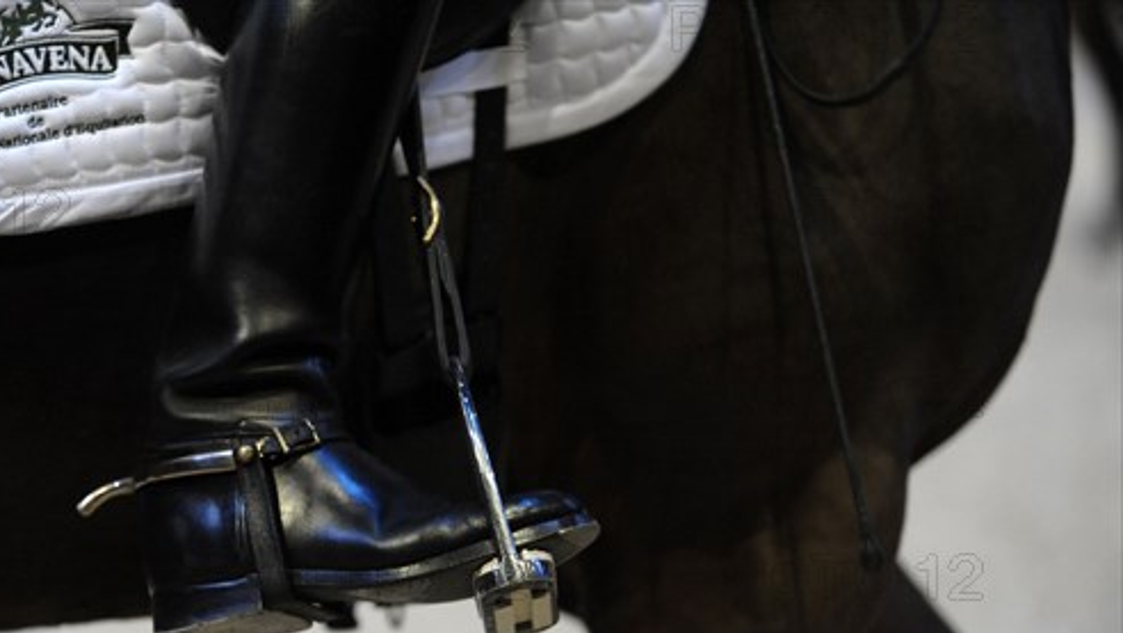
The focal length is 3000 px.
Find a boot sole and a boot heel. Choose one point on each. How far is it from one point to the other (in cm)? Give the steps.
Boot sole: pixel (345, 586), depth ≈ 179.3 cm
Boot heel: pixel (217, 615), depth ≈ 180.5 cm
Offset across the image ≈ 7.9 cm
Depth offset = 180.5 - 179.3 = 1.2 cm
Total distance = √(offset across the image² + depth offset²) = √(7.9² + 1.2²) = 8.0 cm
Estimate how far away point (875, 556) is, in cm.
198.6
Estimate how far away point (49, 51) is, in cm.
183.5
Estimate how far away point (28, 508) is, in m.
1.940
